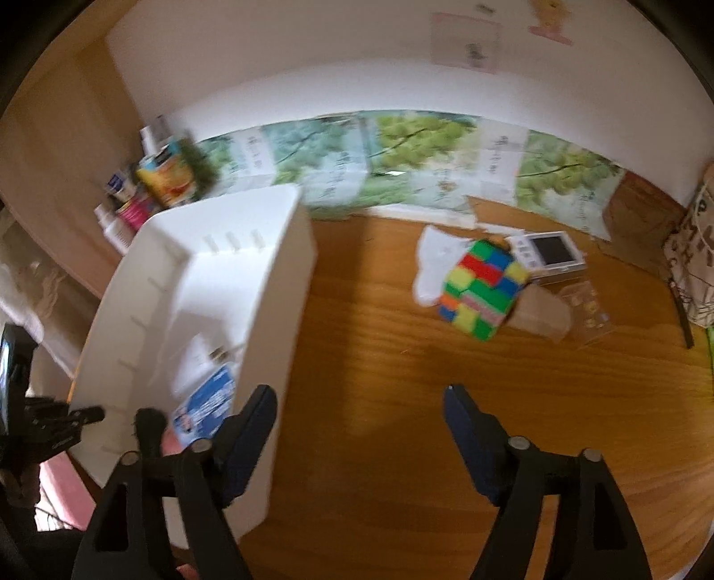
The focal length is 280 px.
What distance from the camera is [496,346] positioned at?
23.1 centimetres

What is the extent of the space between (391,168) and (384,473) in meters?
0.379

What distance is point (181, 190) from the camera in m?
0.384

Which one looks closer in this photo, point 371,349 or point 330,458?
point 330,458

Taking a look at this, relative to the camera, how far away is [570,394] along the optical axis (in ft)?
0.643

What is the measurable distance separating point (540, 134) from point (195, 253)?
492mm

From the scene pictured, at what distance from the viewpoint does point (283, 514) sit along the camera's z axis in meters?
0.185

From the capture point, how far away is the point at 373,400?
0.225 m

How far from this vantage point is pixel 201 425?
0.635 feet

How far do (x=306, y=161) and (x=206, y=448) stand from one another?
0.423m

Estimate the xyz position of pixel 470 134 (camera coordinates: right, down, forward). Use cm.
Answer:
(13.8, -22.8, 27.5)

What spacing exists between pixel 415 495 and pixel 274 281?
201 millimetres

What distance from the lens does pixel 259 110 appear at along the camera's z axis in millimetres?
302

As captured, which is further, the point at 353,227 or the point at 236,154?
the point at 236,154

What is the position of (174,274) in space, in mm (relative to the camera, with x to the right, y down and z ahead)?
(-273, -59, 334)

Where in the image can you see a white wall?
(312, 58)

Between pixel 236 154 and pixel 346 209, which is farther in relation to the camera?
pixel 236 154

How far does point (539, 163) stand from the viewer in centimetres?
27.0

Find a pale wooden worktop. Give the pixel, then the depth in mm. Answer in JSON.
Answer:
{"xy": [383, 365], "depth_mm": 239}
